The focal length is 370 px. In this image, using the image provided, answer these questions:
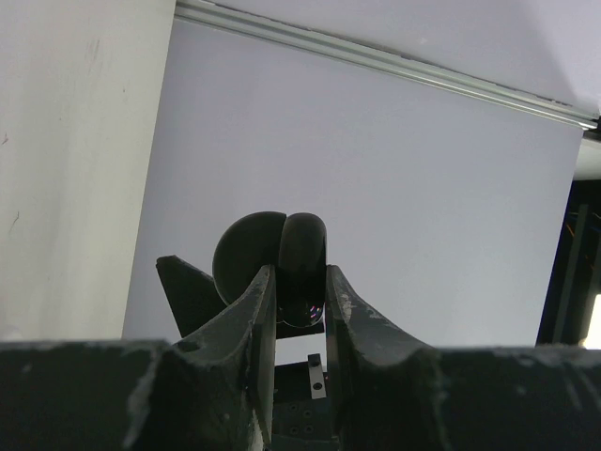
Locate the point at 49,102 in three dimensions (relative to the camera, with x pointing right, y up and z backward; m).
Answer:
(-0.191, 0.091, -0.270)

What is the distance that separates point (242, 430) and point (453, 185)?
31.49 inches

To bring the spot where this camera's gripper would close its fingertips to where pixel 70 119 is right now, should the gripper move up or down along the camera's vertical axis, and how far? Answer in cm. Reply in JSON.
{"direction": "up", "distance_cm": 10.8}

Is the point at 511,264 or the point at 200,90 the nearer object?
the point at 200,90

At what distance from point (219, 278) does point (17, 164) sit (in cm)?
18.8

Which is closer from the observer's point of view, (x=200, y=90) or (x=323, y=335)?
(x=200, y=90)

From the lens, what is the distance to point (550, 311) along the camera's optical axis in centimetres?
196.1

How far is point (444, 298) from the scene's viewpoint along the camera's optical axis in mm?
800

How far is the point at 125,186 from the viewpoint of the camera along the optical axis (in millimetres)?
500

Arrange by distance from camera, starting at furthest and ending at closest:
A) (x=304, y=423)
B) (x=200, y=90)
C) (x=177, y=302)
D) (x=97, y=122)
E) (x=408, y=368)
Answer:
(x=200, y=90)
(x=97, y=122)
(x=177, y=302)
(x=304, y=423)
(x=408, y=368)

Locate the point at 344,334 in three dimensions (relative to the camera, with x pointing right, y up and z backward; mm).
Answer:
(9, -26, -86)

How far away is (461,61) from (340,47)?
23.8 centimetres

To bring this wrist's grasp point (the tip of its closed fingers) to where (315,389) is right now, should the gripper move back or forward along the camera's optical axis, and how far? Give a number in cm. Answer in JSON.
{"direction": "forward", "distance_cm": 7.8}

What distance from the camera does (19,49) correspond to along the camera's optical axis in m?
0.23

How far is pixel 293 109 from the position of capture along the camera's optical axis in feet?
2.34

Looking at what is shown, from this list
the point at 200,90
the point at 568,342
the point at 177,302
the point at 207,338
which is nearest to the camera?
the point at 207,338

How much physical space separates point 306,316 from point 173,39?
2.250 feet

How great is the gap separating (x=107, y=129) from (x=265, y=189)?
13.67 inches

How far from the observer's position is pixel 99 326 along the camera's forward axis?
48.5cm

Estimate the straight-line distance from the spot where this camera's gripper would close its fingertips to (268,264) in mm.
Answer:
17

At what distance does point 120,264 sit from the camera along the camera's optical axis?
0.54m

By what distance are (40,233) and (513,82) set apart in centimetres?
83.9

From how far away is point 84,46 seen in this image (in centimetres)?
30.9

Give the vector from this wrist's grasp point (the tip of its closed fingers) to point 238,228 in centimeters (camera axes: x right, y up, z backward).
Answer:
(-2.8, 1.7, -1.4)

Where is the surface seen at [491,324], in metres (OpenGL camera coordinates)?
(0.421, -0.227, -0.827)

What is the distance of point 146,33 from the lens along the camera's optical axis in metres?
0.48

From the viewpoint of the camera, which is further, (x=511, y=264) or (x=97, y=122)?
(x=511, y=264)
